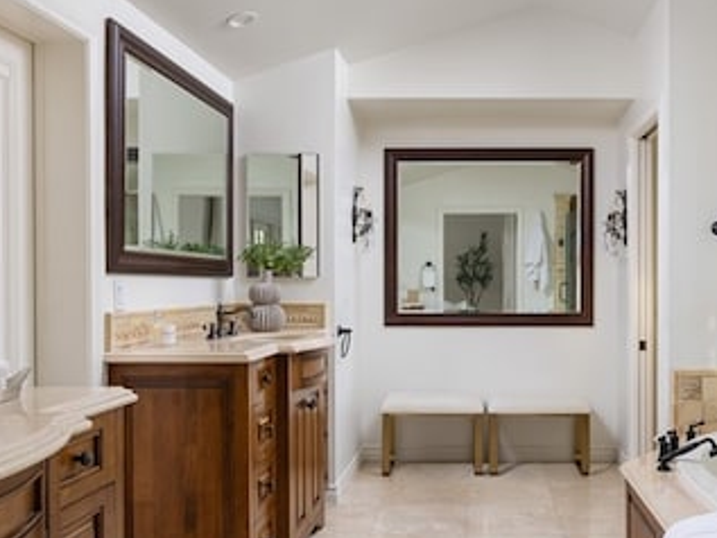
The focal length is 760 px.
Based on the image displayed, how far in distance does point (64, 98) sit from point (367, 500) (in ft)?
8.25

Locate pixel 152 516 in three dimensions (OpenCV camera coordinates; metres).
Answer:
(-0.71, 0.87, 2.77)

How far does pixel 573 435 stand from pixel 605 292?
96cm

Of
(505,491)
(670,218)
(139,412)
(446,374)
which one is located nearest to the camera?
(139,412)

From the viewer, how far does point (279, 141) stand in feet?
14.0

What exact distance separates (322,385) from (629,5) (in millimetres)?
2531

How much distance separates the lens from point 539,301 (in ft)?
16.2

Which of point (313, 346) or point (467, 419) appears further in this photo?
point (467, 419)

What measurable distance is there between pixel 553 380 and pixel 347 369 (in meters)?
1.40

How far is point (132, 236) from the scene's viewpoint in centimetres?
303

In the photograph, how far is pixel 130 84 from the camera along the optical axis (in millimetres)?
3079

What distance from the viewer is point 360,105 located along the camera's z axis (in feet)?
15.2

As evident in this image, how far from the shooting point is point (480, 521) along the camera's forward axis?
3723mm

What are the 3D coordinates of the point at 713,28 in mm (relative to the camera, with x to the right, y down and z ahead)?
(1654, -1124, 3385)

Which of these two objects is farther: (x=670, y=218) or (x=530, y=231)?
(x=530, y=231)

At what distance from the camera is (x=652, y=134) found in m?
4.27

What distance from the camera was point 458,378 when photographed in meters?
4.99

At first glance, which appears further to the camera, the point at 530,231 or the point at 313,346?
the point at 530,231

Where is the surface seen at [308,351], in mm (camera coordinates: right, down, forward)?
(-209, 370, 3438)

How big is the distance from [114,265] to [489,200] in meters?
2.76

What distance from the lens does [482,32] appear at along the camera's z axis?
4.45 metres

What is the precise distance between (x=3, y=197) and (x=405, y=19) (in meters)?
2.28

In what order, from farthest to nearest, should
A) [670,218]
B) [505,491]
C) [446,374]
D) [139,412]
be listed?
[446,374]
[505,491]
[670,218]
[139,412]
